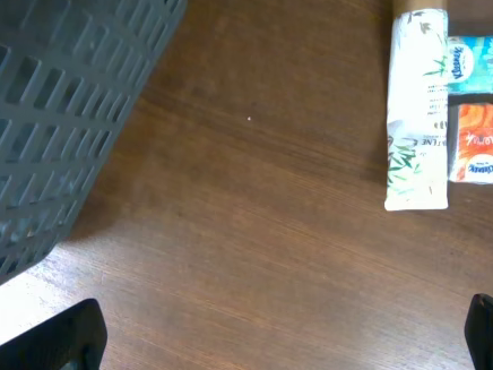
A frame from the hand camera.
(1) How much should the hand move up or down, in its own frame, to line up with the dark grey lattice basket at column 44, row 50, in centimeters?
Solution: In the gripper's frame, the vertical correction needed to align with the dark grey lattice basket at column 44, row 50 is 5.2 centimeters up.
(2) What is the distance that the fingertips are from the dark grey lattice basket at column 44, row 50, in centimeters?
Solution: The distance from the fingertips to the dark grey lattice basket at column 44, row 50 is 20.1 centimeters.
